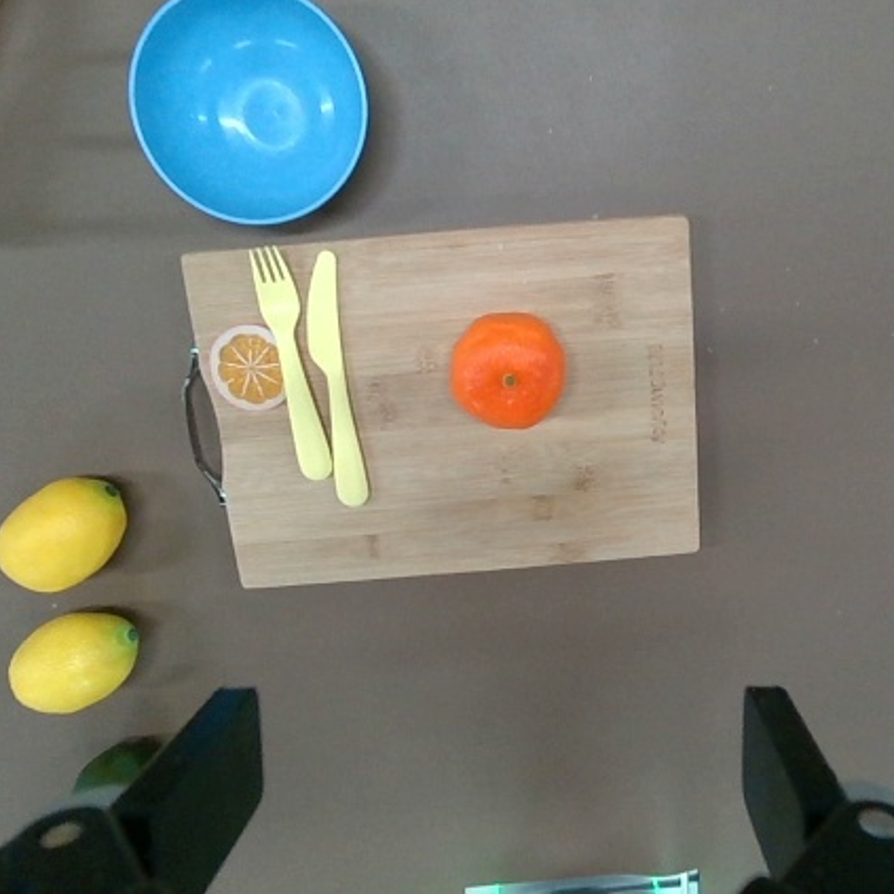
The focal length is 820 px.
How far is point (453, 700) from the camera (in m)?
0.63
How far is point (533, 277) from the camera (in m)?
0.54
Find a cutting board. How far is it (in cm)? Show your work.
Location: (594, 482)
Edge pixels: (216, 419), (695, 384)
Size in pixels = sqrt((695 - 216)**2 + (419 - 384)**2) = 480 px
Real size ~ 32.6 cm
Depth = focal length * real size / size in pixels = 820 * 32.6 / 480 = 55.7 cm
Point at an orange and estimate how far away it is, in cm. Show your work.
Location: (510, 364)
Edge pixels: (451, 370), (565, 370)
Size in pixels = 565 - 451 = 114 px
Real size ~ 7.0 cm
Depth = focal length * real size / size in pixels = 820 * 7.0 / 114 = 50.4 cm
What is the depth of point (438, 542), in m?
0.58
